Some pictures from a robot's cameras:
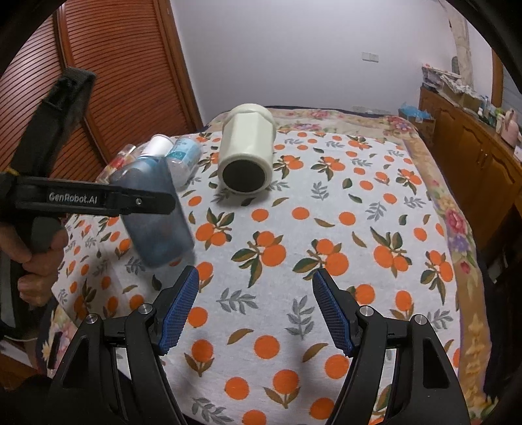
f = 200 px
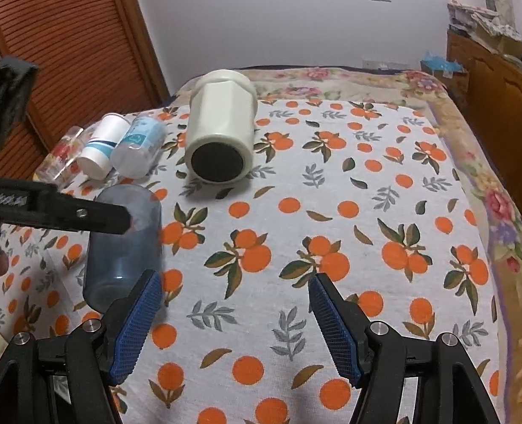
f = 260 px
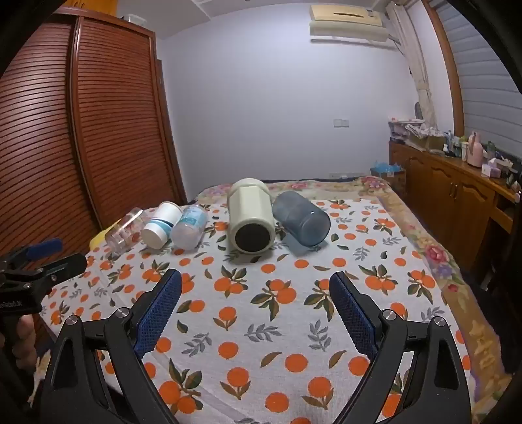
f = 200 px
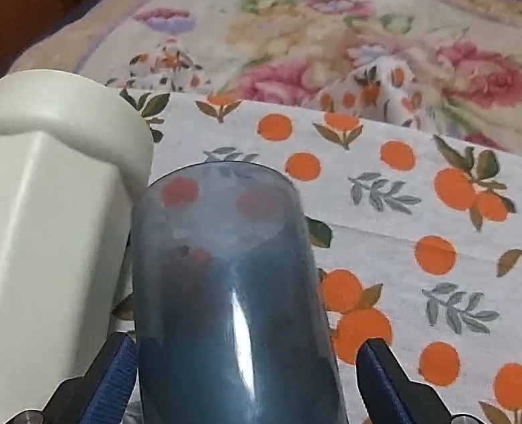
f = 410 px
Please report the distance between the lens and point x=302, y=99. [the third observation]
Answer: 185.0cm
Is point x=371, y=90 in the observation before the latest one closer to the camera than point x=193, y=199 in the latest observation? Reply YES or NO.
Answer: NO
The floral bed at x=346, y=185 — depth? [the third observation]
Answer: 130.0cm
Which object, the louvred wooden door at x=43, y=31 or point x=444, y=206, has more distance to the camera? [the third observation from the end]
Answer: the louvred wooden door at x=43, y=31
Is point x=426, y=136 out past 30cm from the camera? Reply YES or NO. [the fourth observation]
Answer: NO
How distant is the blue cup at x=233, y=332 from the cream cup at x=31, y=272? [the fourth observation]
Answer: 6.7cm
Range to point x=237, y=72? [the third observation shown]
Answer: 180.5cm
